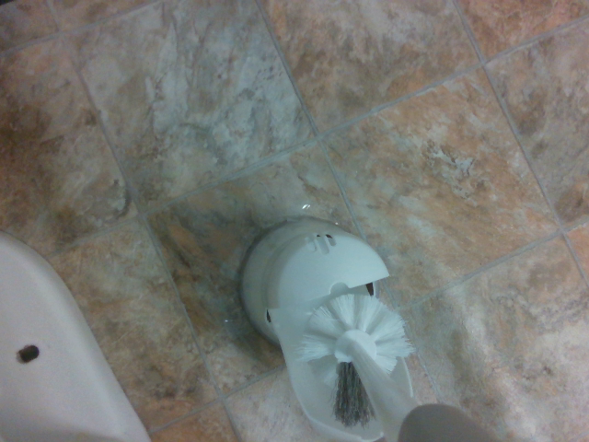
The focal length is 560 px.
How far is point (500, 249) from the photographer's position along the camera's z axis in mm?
587

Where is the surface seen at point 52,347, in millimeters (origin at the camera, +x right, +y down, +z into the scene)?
(-221, 115, 515)

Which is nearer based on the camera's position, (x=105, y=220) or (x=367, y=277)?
(x=367, y=277)

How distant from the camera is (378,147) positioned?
58.0 centimetres

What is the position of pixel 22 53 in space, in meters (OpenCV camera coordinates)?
(-0.264, -0.162, 0.547)

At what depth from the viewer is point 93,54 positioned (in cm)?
55.5

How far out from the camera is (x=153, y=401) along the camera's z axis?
1.771 ft

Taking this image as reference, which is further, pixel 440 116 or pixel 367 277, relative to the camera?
pixel 440 116

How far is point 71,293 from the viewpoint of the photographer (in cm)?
54.0

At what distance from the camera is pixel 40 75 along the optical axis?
54.7cm

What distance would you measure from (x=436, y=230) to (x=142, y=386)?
1.087 ft

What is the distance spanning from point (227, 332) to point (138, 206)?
0.499ft

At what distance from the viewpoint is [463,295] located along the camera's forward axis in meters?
0.579

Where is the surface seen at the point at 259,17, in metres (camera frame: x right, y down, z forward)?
(-0.037, -0.209, 0.575)

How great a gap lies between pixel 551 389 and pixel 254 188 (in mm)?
371

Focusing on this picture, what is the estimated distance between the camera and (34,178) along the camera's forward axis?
54.1 centimetres

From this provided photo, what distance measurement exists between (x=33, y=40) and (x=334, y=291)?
393mm

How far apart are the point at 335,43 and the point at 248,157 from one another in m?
0.150

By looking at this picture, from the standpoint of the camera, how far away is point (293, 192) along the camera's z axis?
568 mm

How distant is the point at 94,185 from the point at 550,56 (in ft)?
1.624
